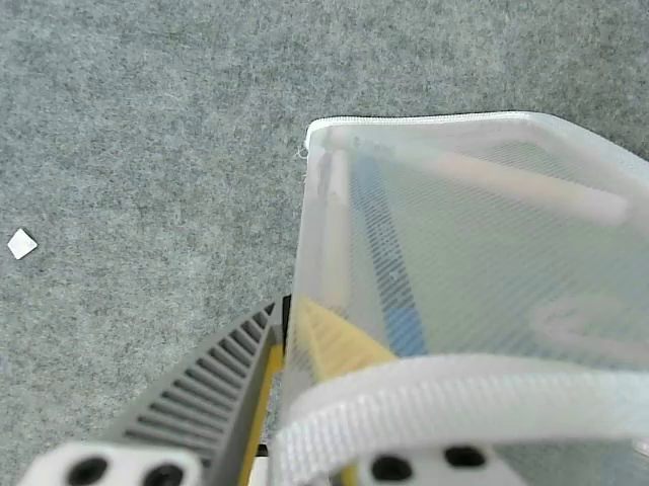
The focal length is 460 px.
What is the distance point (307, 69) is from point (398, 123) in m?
0.06

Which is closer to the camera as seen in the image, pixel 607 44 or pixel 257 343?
pixel 257 343

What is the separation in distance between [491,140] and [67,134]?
216 millimetres

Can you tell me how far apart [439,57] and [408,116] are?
0.117ft

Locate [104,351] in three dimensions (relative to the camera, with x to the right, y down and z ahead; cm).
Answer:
(-11.7, 6.5, 26.2)

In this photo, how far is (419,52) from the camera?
0.821 ft

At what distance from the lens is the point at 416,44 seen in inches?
9.82

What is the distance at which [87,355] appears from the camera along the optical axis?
0.859 ft

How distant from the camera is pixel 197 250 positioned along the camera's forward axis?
0.26 meters

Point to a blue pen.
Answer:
(390, 273)

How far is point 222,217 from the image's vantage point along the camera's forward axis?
256mm

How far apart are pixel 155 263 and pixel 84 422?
0.331 ft

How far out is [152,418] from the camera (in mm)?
70

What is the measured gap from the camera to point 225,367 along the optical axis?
0.277 ft

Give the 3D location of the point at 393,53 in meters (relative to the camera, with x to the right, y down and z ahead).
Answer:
(0.043, -0.099, 0.250)

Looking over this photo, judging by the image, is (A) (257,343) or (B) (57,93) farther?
(B) (57,93)

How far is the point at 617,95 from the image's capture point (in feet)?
0.85
